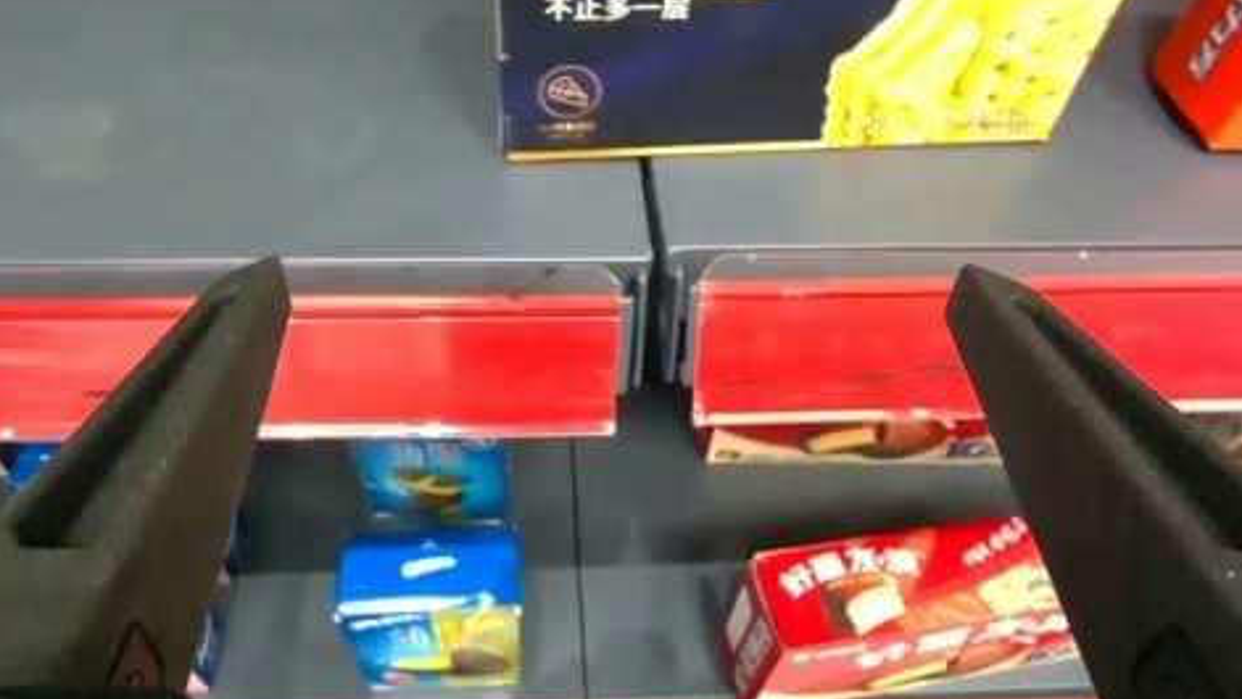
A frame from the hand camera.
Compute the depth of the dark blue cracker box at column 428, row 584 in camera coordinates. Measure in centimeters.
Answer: 45.0 cm
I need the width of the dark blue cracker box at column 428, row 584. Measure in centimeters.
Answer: 9.5 cm
